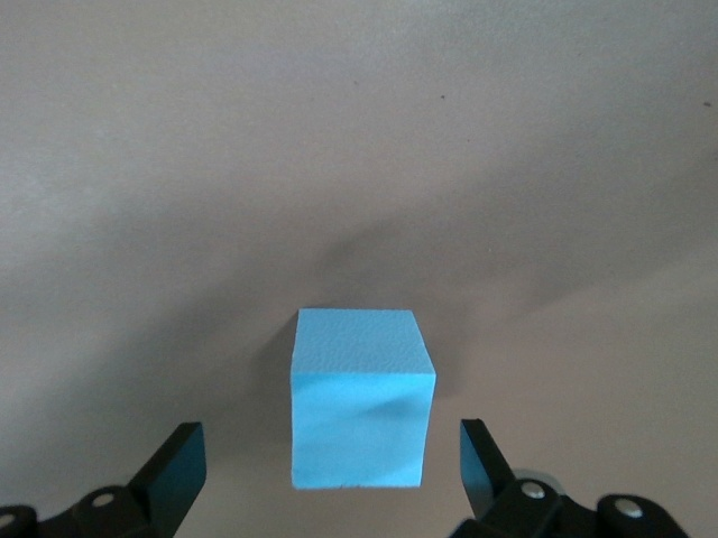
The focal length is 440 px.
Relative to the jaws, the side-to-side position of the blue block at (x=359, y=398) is ten millimetres to the right.
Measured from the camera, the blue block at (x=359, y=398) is one hundred sixty-five millimetres away.
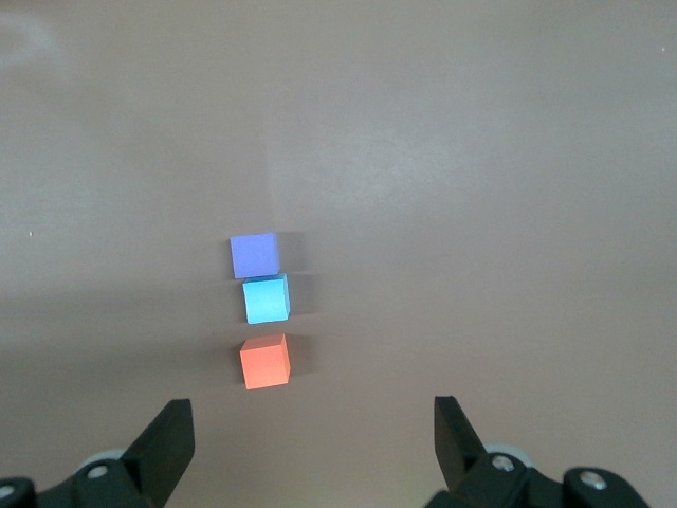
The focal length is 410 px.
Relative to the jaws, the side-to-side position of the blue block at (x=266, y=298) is ninety-four millimetres to the left.
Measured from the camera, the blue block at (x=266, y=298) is five hundred ninety-three millimetres away.
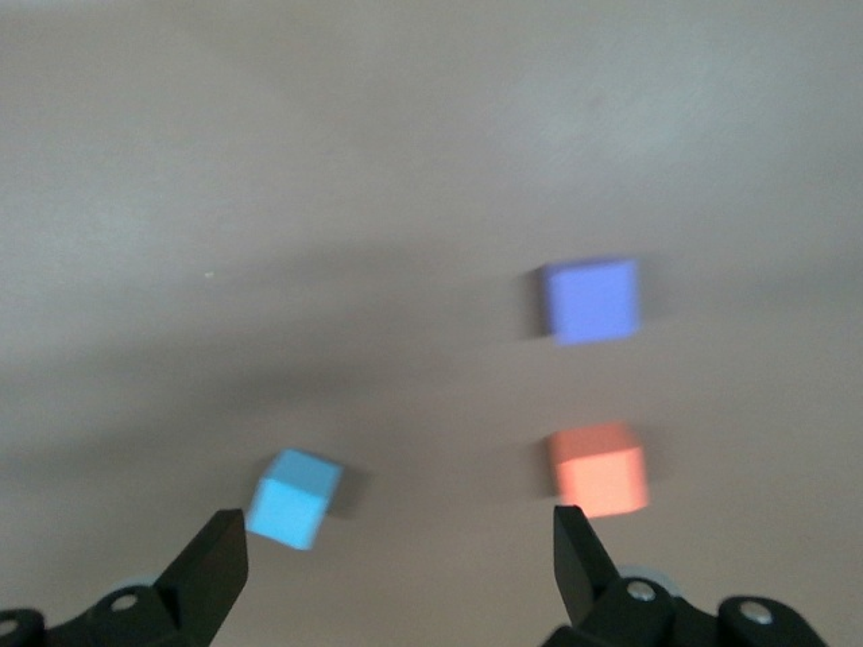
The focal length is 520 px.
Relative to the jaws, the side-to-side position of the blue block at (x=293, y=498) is one hundred twenty millimetres to the left.
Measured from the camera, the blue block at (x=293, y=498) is four hundred ninety-one millimetres away.
